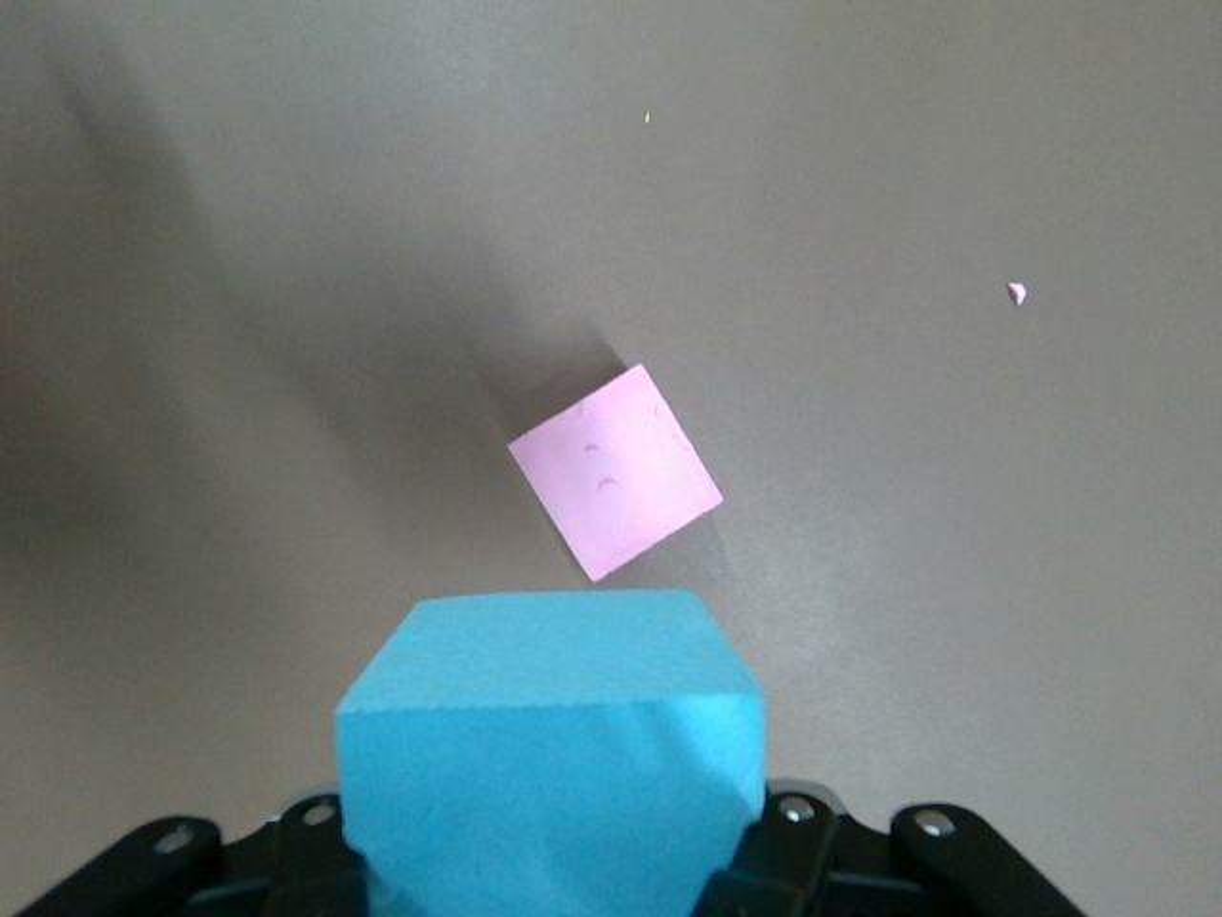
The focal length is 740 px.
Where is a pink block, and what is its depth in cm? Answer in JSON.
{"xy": [615, 470], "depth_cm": 28.0}
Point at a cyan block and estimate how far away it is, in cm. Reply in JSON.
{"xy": [554, 755], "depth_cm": 9.7}
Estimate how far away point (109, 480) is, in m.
0.329
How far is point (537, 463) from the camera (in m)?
0.279
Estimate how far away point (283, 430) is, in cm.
33.0
